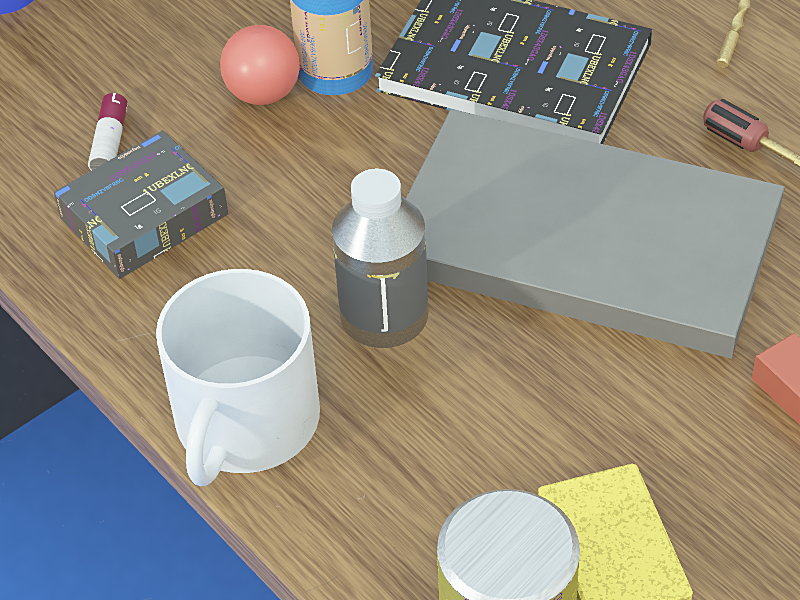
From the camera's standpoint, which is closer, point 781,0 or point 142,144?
point 142,144

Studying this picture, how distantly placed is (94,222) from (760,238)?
43.9 cm

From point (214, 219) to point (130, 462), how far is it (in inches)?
35.33

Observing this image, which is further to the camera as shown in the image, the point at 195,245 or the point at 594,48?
the point at 594,48

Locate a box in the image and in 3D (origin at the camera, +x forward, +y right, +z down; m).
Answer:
(594, 231), at (1.205, 0.128, -0.045)

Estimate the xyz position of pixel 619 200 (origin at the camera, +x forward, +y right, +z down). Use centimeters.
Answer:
(122.2, 14.6, -6.6)

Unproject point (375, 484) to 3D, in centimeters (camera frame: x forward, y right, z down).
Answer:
(110.9, -1.5, 11.2)

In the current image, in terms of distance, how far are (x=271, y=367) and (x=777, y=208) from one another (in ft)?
1.15

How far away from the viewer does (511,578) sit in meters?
0.94

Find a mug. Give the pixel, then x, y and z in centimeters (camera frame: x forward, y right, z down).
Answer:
(238, 348), at (116.5, -10.3, 3.1)

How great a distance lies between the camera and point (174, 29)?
138.4 cm

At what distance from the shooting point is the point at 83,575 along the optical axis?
2001mm

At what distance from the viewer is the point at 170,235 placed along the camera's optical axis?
1.23 m

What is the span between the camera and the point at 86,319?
120.2cm

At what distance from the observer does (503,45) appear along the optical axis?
1.34m

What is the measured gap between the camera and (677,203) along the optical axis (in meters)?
1.22

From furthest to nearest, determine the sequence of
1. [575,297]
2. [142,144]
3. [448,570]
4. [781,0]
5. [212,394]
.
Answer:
[781,0], [142,144], [575,297], [212,394], [448,570]

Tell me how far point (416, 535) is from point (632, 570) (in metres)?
0.13

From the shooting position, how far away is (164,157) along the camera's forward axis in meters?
1.26
